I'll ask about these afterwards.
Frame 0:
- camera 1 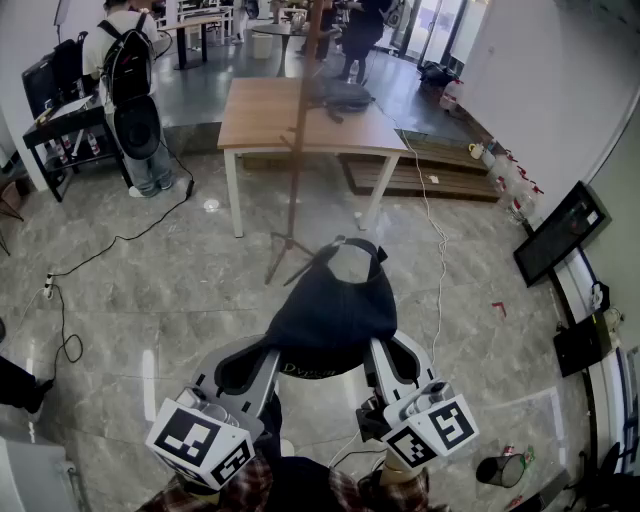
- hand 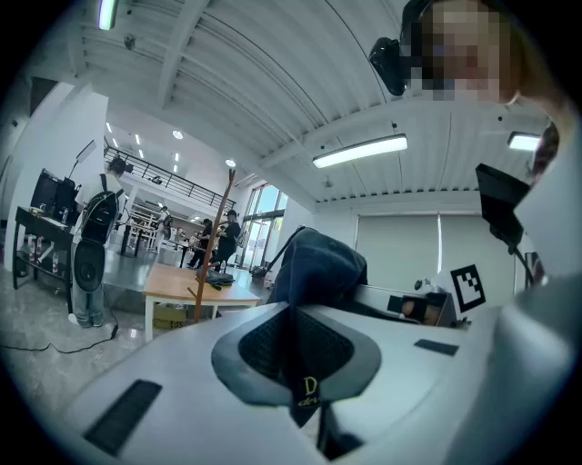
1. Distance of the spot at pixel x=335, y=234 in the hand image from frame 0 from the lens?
About 3.22 metres.
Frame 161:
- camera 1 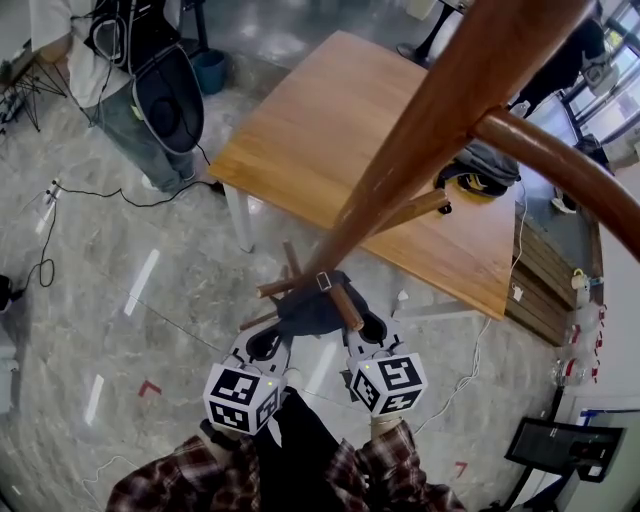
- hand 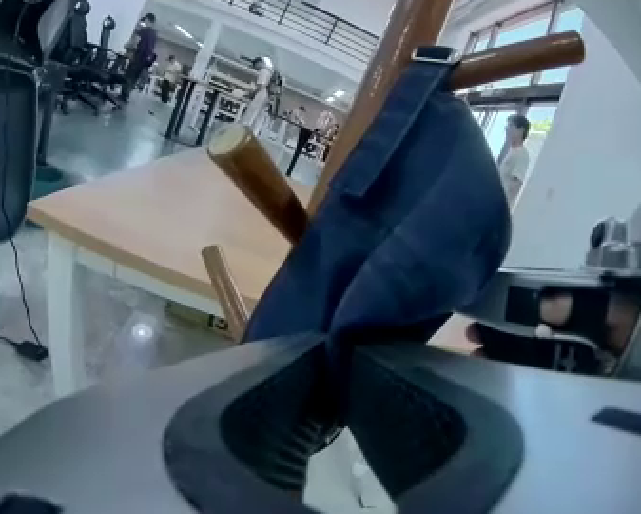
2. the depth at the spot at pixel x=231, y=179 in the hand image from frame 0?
About 0.89 metres.
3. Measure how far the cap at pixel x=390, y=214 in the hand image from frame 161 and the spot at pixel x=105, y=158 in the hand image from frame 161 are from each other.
About 2.43 metres.
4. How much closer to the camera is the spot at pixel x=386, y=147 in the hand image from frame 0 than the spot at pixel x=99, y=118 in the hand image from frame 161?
1.25 metres.
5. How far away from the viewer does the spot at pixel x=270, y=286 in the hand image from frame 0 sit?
About 3.91 metres.
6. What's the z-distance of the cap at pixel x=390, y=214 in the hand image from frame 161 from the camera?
About 0.10 metres.
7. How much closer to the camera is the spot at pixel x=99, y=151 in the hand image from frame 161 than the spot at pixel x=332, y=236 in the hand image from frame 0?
1.43 metres.
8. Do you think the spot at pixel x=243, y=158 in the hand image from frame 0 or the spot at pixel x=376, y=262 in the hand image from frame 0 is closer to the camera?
The spot at pixel x=243, y=158 in the hand image from frame 0.
